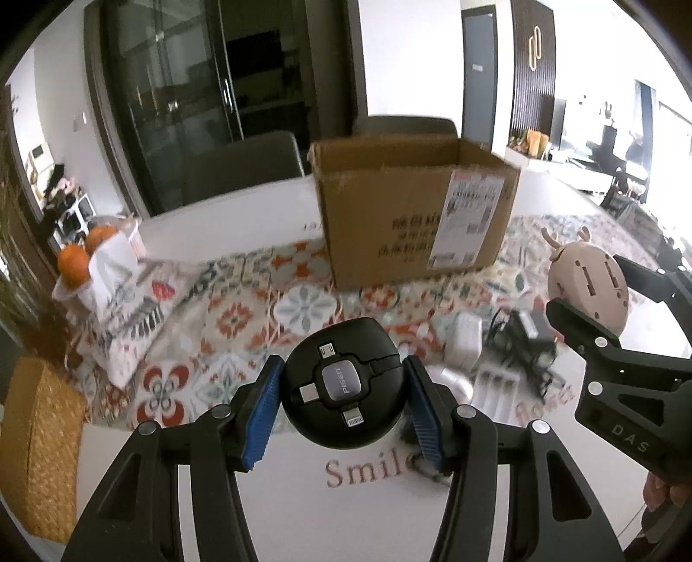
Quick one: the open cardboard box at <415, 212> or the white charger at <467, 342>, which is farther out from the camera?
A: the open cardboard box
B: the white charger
A
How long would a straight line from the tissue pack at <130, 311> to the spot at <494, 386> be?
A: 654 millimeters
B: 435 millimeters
B
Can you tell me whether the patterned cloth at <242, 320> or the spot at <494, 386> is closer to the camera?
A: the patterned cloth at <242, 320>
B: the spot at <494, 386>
B
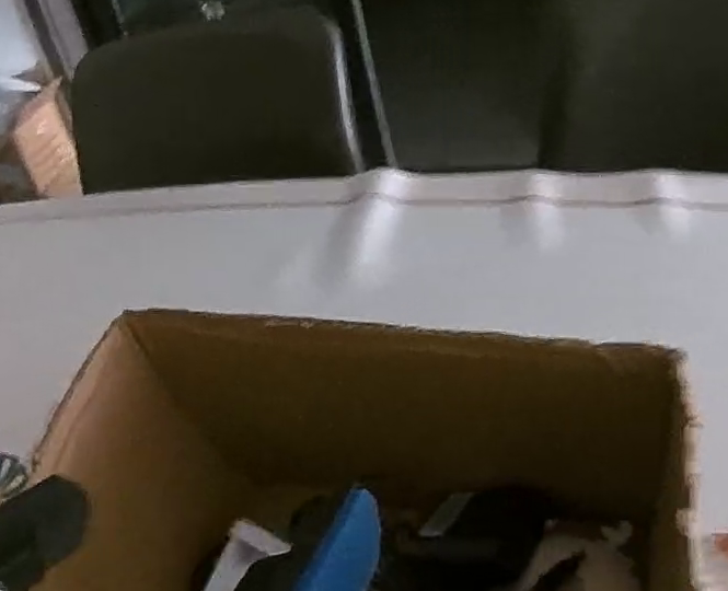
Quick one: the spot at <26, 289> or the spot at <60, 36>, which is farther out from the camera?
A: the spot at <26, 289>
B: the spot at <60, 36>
B
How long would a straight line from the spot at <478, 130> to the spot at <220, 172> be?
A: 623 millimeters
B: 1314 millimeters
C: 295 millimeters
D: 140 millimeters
B
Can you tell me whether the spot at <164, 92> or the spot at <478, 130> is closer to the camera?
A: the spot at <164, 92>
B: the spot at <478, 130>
A
